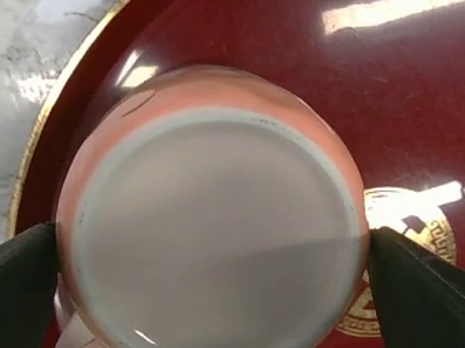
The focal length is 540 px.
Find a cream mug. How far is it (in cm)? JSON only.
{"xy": [211, 217], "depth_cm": 12.9}
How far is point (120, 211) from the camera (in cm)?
12.8
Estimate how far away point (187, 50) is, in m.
0.208
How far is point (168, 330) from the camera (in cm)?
13.4
